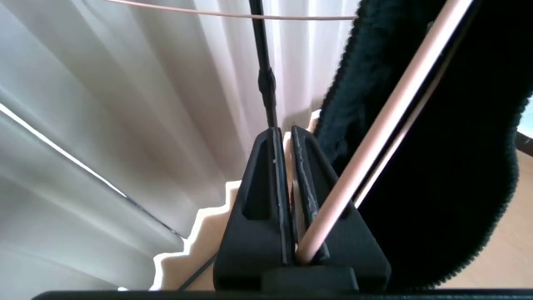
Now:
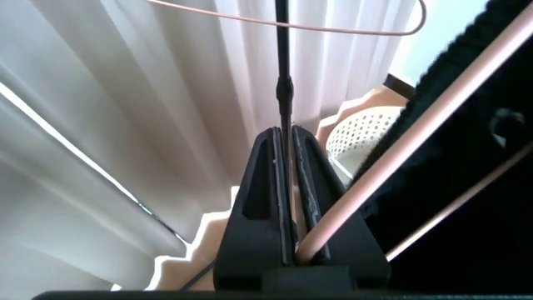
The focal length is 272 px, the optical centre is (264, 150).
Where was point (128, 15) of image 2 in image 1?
[107, 17]
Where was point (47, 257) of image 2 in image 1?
[45, 260]
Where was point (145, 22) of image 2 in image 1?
[125, 23]
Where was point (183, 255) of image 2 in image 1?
[181, 249]
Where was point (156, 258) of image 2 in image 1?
[155, 257]
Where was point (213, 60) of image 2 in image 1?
[197, 57]
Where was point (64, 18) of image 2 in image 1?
[42, 23]
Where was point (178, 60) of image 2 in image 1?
[162, 59]
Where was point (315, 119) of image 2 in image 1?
[306, 111]
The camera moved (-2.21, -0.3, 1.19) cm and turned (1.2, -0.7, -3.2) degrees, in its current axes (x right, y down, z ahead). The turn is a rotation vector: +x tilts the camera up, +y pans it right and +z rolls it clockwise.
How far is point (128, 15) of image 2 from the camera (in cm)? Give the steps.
In image 1: (107, 17)
Lens distortion: small
With the camera's turn undone = (107, 17) rotated by (-1.2, 0.7, 3.2) degrees = (120, 17)
Shift in x = 120 - 128 = -8 px, too small to triangulate
Depth by eye: about 52.0 cm
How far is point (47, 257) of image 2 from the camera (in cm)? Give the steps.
In image 1: (45, 260)
Lens distortion: small
With the camera's turn undone = (45, 260) rotated by (-1.2, 0.7, 3.2) degrees = (43, 253)
Shift in x = 43 - 47 = -4 px, too small to triangulate
Depth by eye: about 72.5 cm
